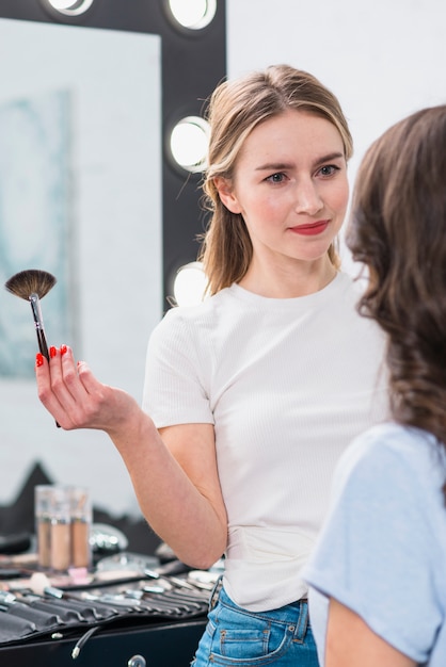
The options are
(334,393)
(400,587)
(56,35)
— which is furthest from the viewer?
(56,35)

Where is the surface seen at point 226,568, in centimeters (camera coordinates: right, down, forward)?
(0, 31, 132)

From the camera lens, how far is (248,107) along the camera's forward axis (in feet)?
4.42

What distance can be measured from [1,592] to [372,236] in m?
1.19

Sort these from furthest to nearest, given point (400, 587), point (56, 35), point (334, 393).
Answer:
point (56, 35), point (334, 393), point (400, 587)

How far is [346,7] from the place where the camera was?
282cm

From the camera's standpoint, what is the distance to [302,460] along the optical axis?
1.26 meters

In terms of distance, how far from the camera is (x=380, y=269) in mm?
754

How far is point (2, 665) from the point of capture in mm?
1443

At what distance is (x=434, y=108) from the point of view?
2.47 feet

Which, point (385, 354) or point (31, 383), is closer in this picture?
point (385, 354)

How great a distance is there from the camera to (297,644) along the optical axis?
1.22 meters

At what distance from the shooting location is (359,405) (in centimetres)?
127

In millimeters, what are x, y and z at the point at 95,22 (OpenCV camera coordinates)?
(-277, -675, 2182)

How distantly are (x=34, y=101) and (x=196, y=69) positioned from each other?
37cm

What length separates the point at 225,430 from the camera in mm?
1310

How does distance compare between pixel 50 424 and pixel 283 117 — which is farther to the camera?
pixel 50 424

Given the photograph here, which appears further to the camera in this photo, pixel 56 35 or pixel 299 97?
pixel 56 35

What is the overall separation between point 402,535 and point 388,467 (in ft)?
0.15

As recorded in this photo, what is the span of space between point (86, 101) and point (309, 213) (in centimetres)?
107

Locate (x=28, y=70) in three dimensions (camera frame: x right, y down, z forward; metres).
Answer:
(-0.42, -0.57, 2.18)

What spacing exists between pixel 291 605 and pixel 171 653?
41 cm

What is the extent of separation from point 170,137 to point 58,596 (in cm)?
105
